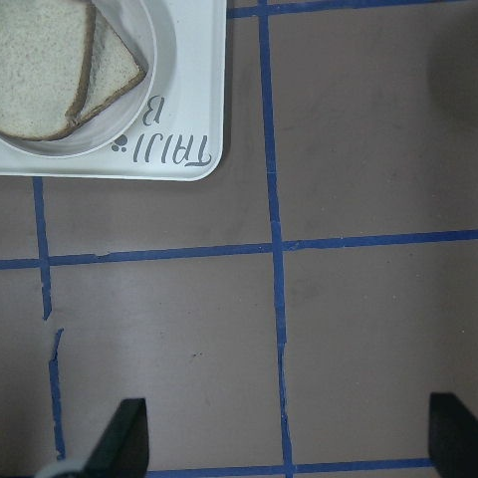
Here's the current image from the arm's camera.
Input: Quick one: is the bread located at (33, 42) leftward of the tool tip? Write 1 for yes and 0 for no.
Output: 1
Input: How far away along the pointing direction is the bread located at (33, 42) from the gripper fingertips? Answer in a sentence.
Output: Ignoring sideways offset, the bread located at (33, 42) is ahead of the fingertips along the gripper's axis by 29.2 centimeters.
